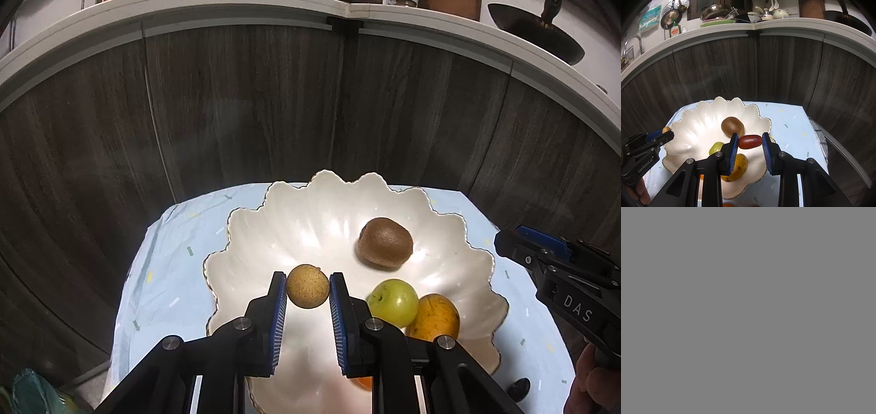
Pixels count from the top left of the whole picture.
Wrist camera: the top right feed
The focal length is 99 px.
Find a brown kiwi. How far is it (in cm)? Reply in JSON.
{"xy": [732, 126], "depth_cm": 23.6}
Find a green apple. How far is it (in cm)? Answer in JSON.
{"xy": [716, 148], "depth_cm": 19.0}
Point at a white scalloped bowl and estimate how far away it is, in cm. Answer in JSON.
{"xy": [696, 121], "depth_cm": 28.0}
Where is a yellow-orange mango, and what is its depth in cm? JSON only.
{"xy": [739, 167], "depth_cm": 16.6}
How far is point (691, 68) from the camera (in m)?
0.381
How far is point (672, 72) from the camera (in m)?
0.332
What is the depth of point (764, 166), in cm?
15.3
